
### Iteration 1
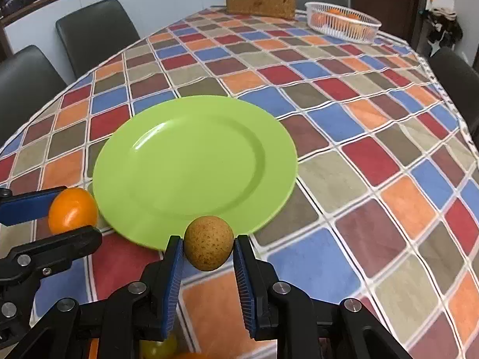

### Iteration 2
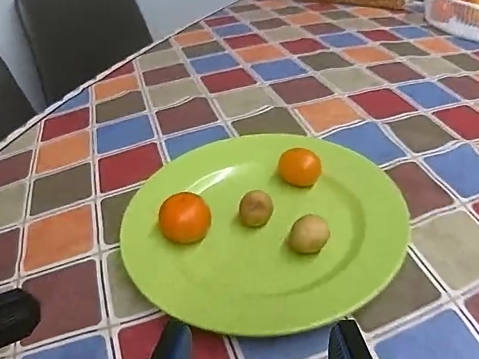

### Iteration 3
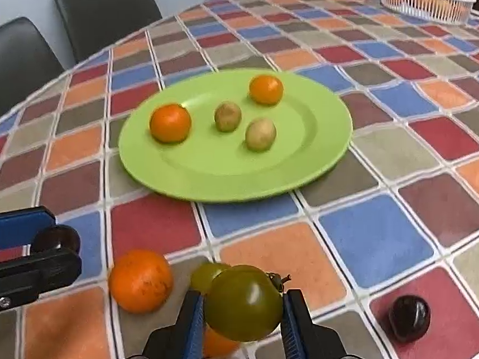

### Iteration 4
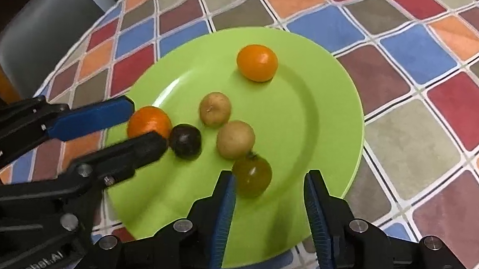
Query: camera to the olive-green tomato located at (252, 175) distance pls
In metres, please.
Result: about 0.154 metres
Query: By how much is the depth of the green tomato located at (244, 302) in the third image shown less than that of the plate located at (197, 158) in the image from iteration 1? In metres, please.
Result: 0.156 metres
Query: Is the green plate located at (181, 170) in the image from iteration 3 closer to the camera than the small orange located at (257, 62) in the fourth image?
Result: no
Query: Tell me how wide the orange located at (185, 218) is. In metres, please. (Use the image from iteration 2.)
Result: about 0.039 metres
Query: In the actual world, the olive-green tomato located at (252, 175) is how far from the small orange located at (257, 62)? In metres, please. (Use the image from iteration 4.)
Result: about 0.099 metres
